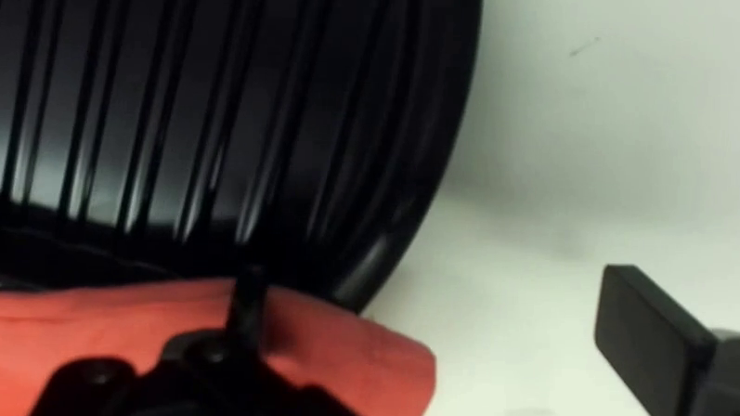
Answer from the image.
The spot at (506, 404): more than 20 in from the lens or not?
no

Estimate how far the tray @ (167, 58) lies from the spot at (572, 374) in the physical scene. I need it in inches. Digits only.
5.8

